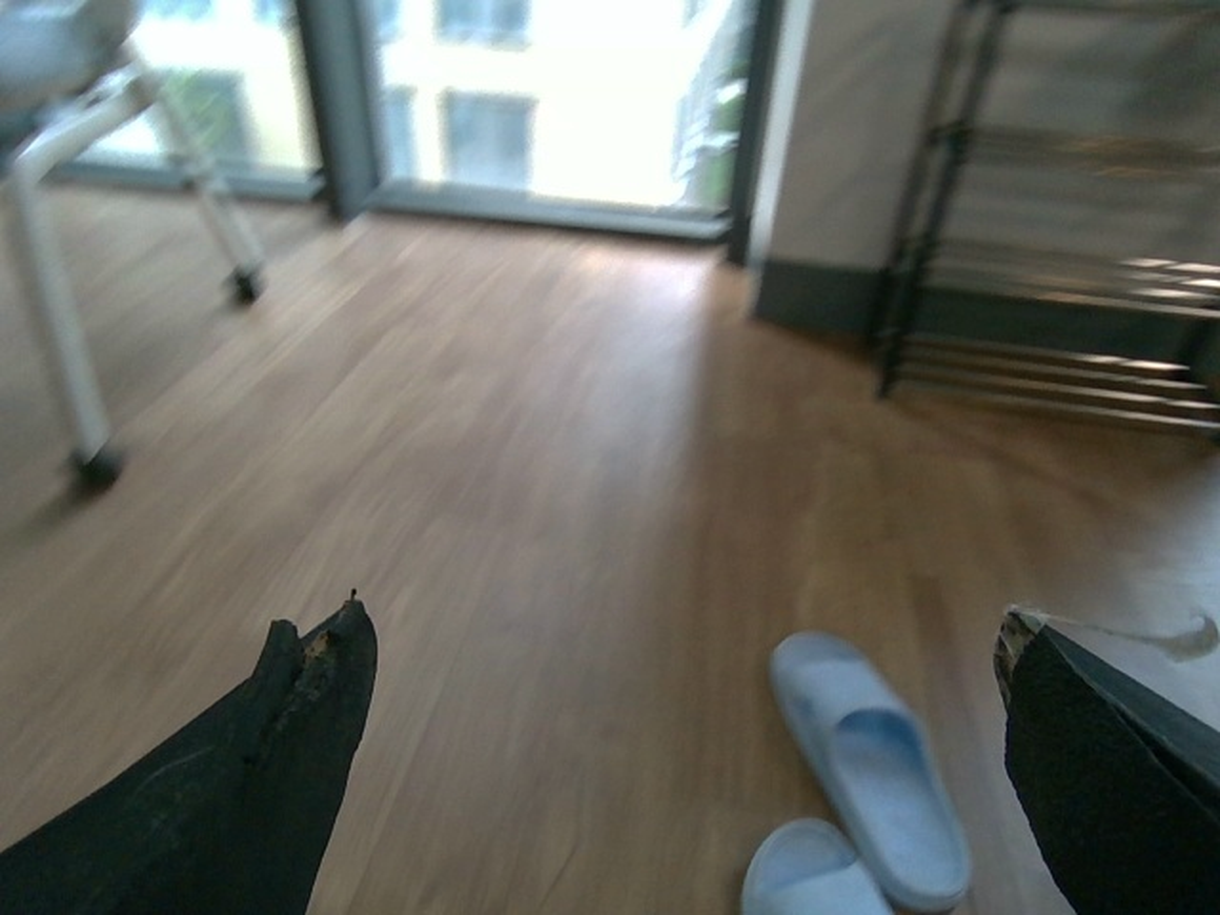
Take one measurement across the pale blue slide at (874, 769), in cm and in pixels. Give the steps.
Actual span ≈ 9.0 cm
Edges: (828, 796), (927, 741)
Apparent span = √((927 - 828)² + (796 - 741)²) = 113 px
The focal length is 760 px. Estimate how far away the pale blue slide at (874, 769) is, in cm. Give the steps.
Depth = focal length × actual span / apparent span = 760 × 9.0 / 113 = 60.5 cm
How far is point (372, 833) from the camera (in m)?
0.554
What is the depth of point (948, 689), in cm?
67.2
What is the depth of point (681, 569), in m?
0.771
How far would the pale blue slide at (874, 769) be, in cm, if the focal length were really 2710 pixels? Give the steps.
Depth = focal length × actual span / apparent span = 2710 × 9.0 / 113 = 215.8 cm
